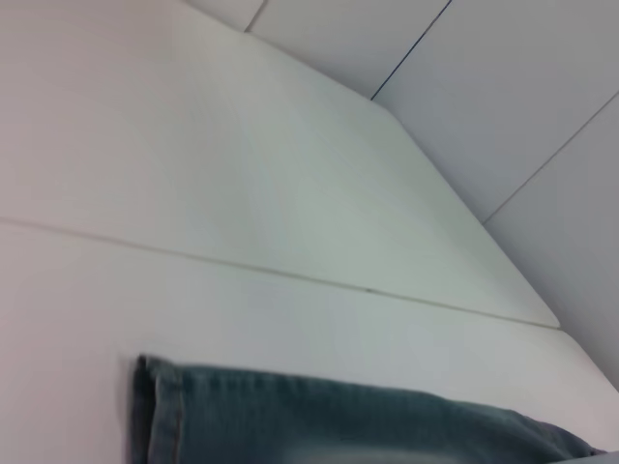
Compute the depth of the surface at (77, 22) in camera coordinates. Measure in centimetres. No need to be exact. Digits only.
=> 63
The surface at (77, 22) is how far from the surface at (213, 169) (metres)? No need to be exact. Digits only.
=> 0.23
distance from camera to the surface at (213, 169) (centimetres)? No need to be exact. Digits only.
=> 58
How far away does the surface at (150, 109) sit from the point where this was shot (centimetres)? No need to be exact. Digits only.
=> 59
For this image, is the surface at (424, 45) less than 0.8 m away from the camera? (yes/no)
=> no
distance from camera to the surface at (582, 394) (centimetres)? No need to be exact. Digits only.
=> 75
